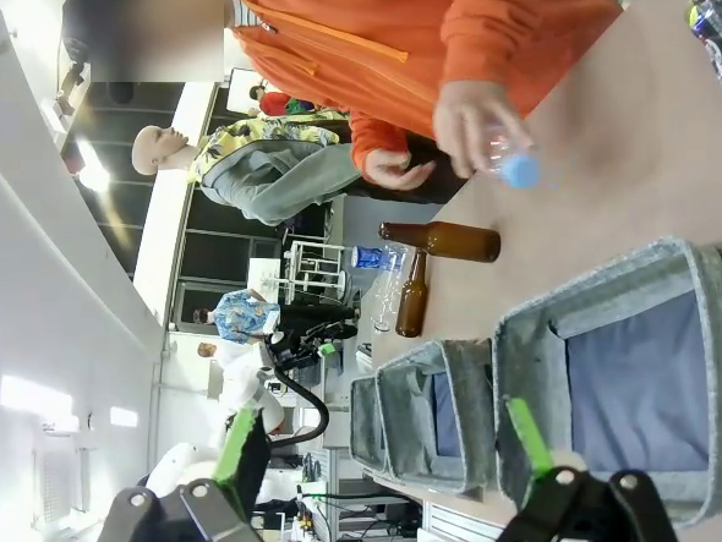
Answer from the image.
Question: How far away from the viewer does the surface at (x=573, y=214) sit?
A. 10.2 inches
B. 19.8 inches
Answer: B

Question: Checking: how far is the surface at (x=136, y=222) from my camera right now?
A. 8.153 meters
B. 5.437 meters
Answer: B

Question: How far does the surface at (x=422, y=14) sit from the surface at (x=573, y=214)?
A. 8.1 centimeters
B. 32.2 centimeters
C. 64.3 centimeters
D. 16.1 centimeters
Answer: B

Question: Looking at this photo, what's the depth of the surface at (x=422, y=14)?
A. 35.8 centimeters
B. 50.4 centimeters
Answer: B

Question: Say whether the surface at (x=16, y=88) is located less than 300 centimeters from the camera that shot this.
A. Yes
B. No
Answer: A

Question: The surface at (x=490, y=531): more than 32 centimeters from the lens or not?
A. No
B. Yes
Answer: B

